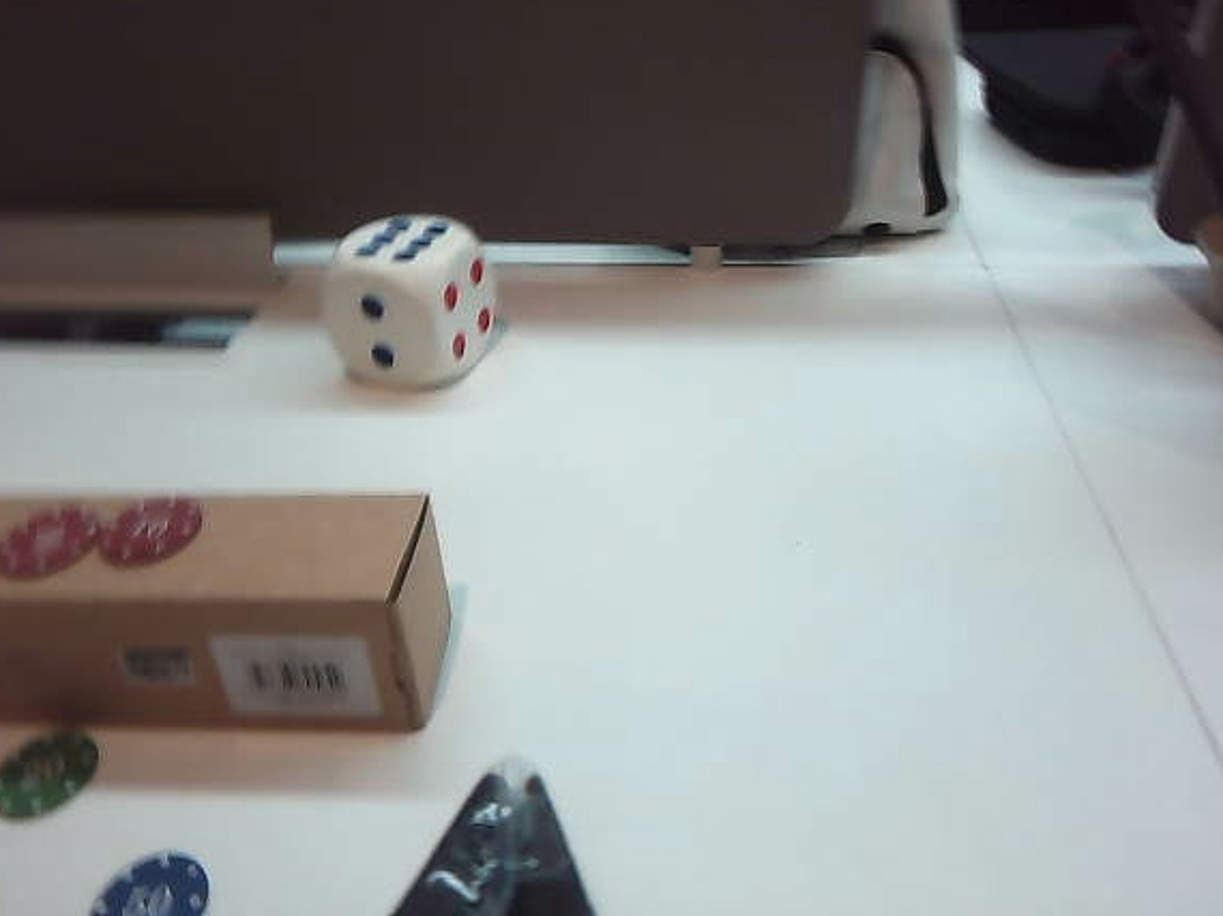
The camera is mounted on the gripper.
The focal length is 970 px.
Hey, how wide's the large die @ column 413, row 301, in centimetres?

Around 10.9 centimetres.

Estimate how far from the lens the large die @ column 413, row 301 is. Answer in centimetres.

Around 56.7 centimetres.

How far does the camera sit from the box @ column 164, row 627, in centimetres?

Around 36.6 centimetres.

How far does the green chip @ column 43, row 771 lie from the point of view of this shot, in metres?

Around 0.378 metres.

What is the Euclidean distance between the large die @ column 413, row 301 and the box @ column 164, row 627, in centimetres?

Around 25.2 centimetres.

